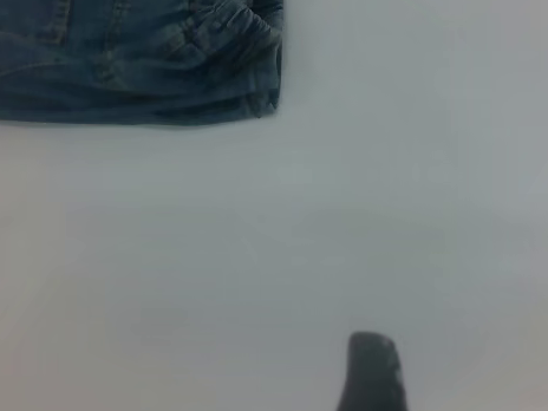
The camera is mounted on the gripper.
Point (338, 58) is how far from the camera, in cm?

About 54.6 cm

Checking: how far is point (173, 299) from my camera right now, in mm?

About 444 mm

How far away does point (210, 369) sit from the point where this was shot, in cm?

About 42.1 cm

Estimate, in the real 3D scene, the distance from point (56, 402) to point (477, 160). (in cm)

About 31.0 cm

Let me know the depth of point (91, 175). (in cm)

About 49.5 cm

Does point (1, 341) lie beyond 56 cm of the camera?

No

